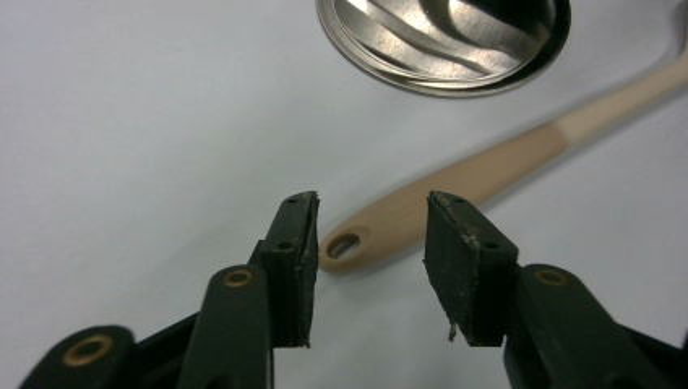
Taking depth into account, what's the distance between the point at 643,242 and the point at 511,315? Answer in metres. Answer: 0.138 m
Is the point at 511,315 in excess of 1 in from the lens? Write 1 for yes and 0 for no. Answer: 1
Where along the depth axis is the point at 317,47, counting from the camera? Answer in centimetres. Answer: 20.3 cm
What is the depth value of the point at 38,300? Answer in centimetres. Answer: 14.4 cm
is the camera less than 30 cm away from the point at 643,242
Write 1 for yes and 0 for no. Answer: 1
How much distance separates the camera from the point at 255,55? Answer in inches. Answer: 7.9 in
